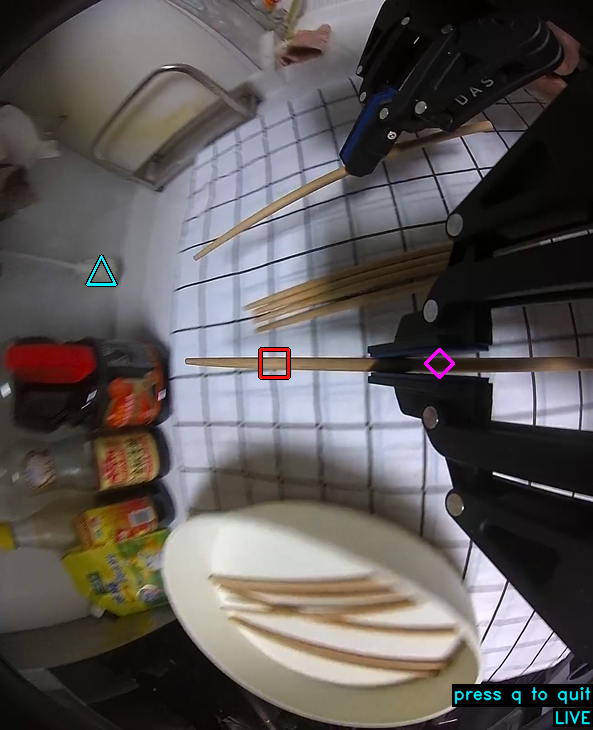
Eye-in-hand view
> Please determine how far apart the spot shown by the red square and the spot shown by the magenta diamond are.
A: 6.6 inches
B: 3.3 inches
B
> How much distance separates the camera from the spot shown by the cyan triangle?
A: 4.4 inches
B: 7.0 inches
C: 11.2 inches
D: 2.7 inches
C
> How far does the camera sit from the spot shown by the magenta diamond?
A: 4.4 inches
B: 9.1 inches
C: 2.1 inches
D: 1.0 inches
A
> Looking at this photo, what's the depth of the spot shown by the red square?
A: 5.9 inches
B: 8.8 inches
A
